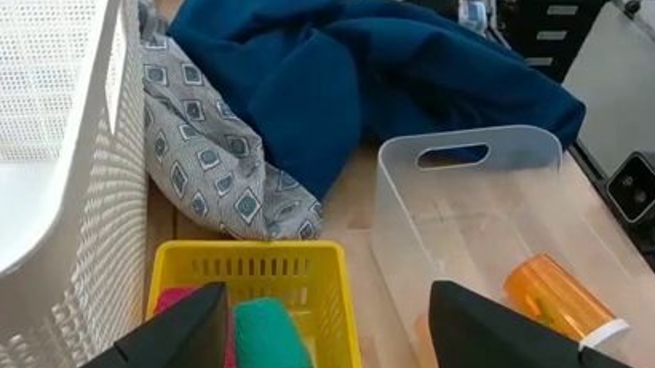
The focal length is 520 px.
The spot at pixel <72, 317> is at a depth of 11.9 cm.
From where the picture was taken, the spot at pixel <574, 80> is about 249.9 cm away.
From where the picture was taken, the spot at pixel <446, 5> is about 50.9 cm away.
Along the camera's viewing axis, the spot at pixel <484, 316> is 8.7 cm out.
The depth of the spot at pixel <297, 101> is 38.8 cm.
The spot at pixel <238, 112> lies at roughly 38.7 cm from the camera.
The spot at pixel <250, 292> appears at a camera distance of 33.3 cm.
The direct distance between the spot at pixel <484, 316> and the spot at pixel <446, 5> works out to 47.0 cm.
